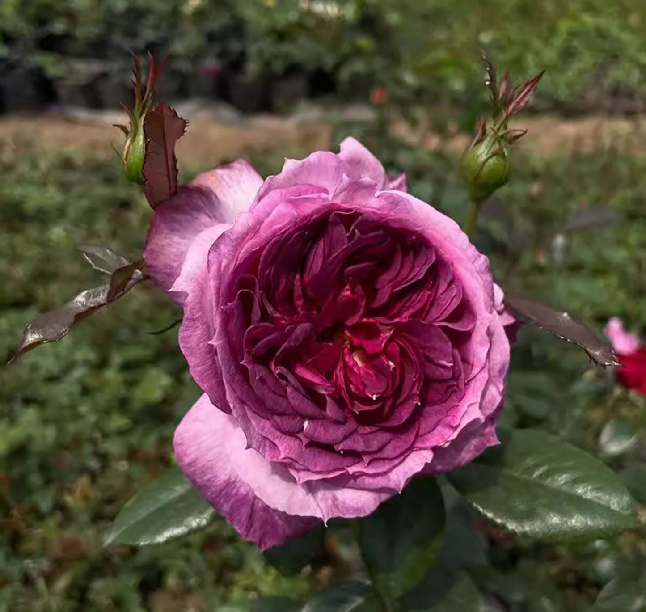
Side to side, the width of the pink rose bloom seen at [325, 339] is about 3.5 inches.
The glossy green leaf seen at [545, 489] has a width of 1.1 inches.
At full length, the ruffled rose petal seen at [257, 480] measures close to 2.0 inches.
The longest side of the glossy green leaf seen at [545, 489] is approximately 2.0 inches.
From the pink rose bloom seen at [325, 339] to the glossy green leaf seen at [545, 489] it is 3.2 inches.
